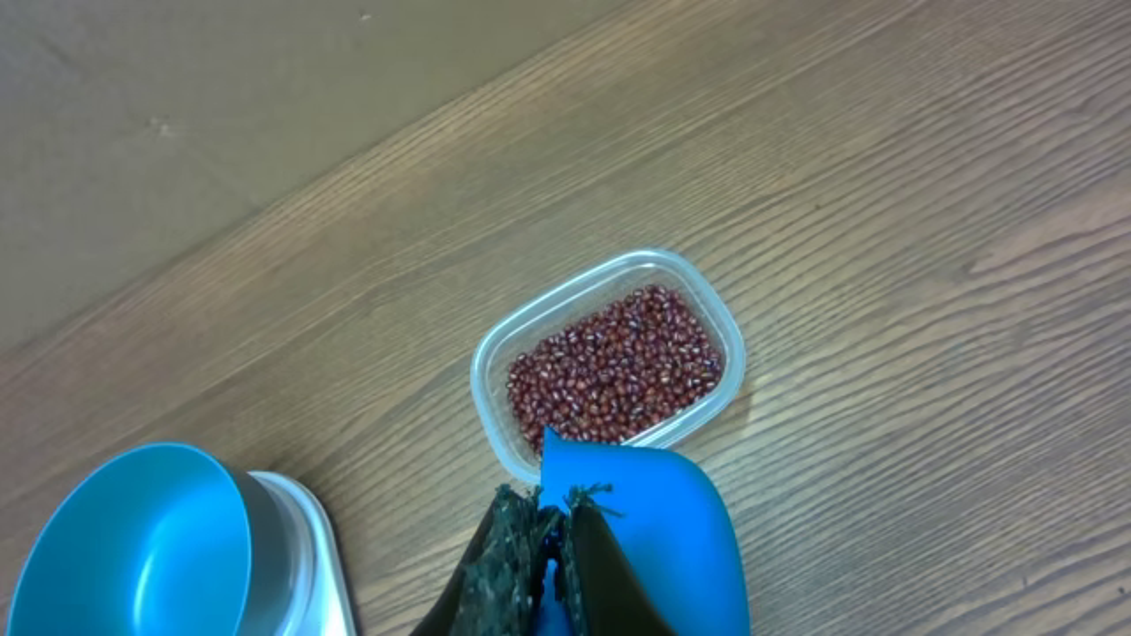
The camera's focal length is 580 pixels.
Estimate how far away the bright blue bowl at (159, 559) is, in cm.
37.0
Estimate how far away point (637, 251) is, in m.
0.365
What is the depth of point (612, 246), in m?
0.456
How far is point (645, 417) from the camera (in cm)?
34.7
